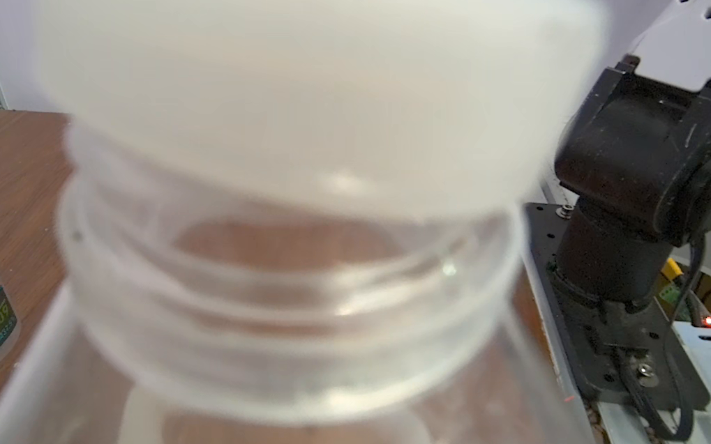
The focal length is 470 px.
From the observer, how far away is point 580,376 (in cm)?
32.0

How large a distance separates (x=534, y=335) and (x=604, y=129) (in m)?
0.134

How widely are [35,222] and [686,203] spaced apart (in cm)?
49.1

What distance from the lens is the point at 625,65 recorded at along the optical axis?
0.305 metres

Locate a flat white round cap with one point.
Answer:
(287, 44)

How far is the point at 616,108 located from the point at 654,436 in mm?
176

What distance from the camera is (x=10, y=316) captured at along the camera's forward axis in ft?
0.938

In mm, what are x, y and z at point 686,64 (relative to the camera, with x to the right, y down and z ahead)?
(172, -79, 289)

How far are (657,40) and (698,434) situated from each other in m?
0.210

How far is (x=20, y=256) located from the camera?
0.363m

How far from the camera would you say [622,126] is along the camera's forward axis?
0.976 feet

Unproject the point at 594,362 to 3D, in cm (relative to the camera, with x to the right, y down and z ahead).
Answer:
(14.5, 8.2, 32.9)

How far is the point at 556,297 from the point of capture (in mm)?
368

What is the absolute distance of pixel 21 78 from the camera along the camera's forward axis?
1.910ft

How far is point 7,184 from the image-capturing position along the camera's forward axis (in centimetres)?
44.8
